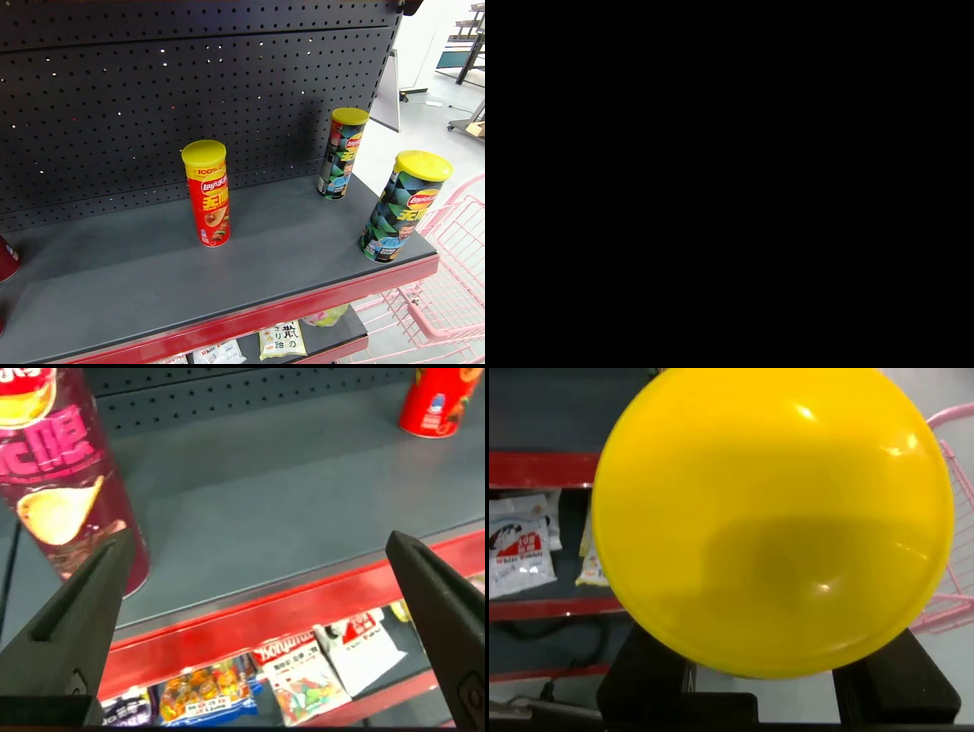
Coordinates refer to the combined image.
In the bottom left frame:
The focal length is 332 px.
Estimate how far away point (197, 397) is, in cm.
43.4
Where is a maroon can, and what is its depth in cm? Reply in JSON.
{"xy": [57, 479], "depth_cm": 17.2}
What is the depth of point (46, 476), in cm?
16.9
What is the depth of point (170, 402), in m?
0.427
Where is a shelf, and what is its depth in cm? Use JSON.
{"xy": [300, 489], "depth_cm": 33.0}
